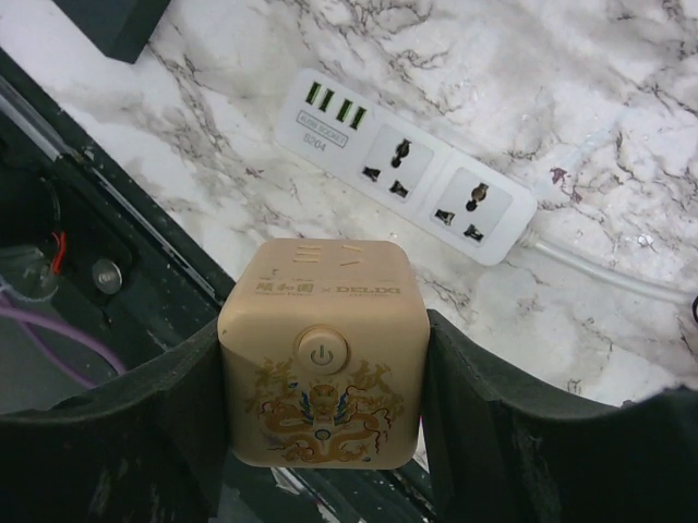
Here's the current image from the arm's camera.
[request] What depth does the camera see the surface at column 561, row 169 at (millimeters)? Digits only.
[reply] 249
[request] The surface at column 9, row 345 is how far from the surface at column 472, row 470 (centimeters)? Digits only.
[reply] 50.4
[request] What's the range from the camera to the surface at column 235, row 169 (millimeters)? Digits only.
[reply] 311
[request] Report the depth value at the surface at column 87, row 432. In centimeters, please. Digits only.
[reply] 5.4
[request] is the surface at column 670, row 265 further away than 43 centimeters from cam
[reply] no
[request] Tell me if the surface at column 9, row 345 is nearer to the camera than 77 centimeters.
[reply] yes
